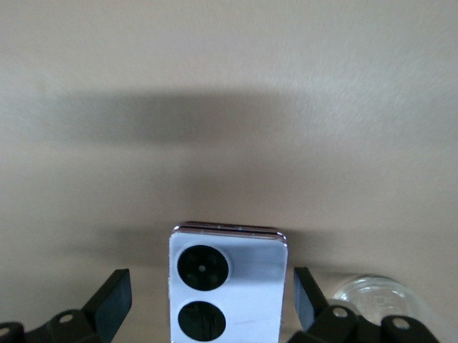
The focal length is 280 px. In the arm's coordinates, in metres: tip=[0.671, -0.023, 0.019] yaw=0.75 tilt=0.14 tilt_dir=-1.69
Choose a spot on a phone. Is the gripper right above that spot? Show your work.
Phone: at (227, 268)
Where the gripper would land: (215, 262)
Gap right in the picture ≈ 0.008 m
Gap up in the picture ≈ -0.003 m
Picture right, in the arm's axes = (cos(yaw), sin(yaw)) = (cos(0.75), sin(0.75)) = (0.732, 0.682)
Picture up, in the arm's axes = (-sin(yaw), cos(yaw)) = (-0.682, 0.732)
Move = gap right * picture right + gap up * picture up = 0.008 * (0.732, 0.682) + (-0.003) * (-0.682, 0.732) = (0.008, 0.003) m
Goal = tip + move = (0.671, -0.023) + (0.008, 0.003) = (0.679, -0.020) m
Distance to move = sqrt(0.008^2 + 0.003^2) = 0.009 m
Lined up (within 0.02 m)? 0.009 < 0.02, so yes
